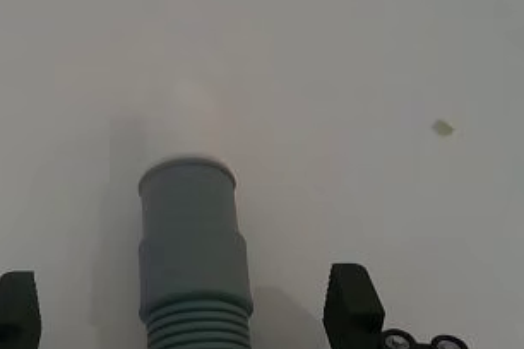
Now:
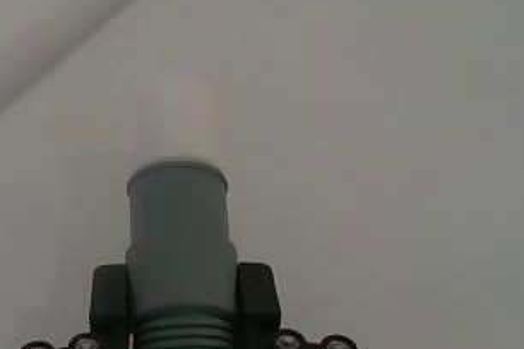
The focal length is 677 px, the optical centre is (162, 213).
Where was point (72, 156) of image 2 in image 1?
out of view
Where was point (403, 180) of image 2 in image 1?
[302, 39]
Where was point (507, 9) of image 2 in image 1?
out of view
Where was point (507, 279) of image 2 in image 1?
[377, 129]
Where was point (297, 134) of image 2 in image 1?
out of view
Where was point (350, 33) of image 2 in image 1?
out of view
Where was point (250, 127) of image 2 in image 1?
out of view
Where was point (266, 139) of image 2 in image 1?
out of view
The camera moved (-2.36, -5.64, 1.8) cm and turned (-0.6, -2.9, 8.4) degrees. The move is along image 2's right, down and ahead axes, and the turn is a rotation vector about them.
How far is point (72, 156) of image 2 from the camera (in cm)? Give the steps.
In image 1: out of view, so can't triangulate
Depth by eye ≈ 20.3 cm
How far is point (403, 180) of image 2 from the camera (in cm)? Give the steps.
In image 1: (302, 39)
Lens distortion: small
With the camera's turn undone = (302, 39) rotated by (0.6, 2.9, -8.4) degrees = (311, 8)
Parallax in y = 8 - 180 = -172 px
Pixels from centre = 8 - 213 = -205 px
Depth = (focal length × move down - pixels from centre × move ahead) / parallax = (677 × (-5.64) - (-205) × 1.8) / (-172) = (-3818.28 - (-369)) / (-172) = -3449.28 / (-172) = 20.1 cm
